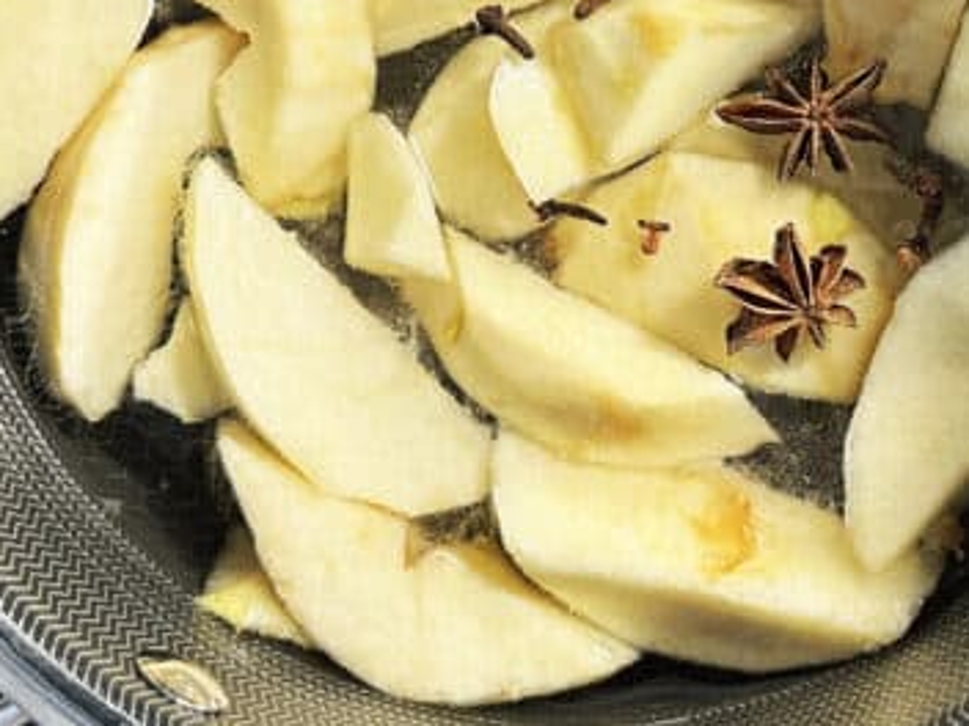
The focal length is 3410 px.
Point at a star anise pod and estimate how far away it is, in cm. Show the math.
Position in the image: (810, 114)
Edges: (719, 119), (865, 108)
Apparent size = √((865 - 719)² + (119 - 108)²) = 146 px
Real size ≈ 2.3 cm
Depth = focal length · real size / apparent size = 3410 · 2.3 / 146 = 53.7 cm
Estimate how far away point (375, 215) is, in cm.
54.6
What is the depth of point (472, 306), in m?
0.538
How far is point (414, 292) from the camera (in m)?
0.550
